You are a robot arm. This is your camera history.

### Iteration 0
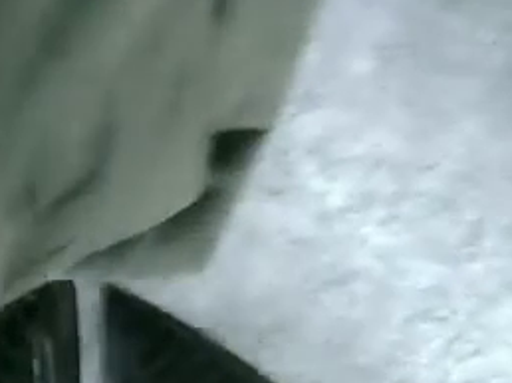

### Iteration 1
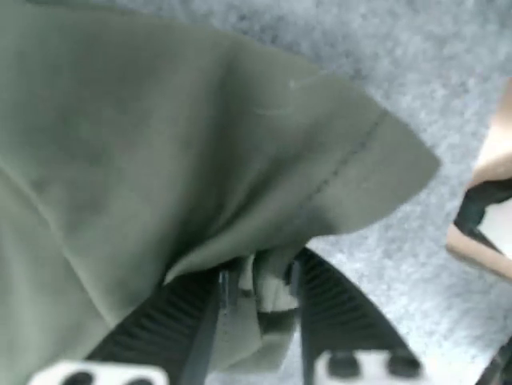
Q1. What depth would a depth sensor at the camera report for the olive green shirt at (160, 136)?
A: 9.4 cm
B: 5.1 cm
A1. A

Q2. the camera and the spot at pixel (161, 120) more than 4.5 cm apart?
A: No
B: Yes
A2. B

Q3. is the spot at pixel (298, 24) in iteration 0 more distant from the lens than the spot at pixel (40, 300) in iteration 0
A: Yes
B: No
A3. A

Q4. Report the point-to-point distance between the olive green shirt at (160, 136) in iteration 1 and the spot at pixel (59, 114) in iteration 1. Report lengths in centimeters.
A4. 2.4 cm.

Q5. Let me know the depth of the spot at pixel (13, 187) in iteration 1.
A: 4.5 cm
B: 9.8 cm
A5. B

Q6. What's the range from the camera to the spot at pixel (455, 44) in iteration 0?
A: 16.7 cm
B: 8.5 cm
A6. A

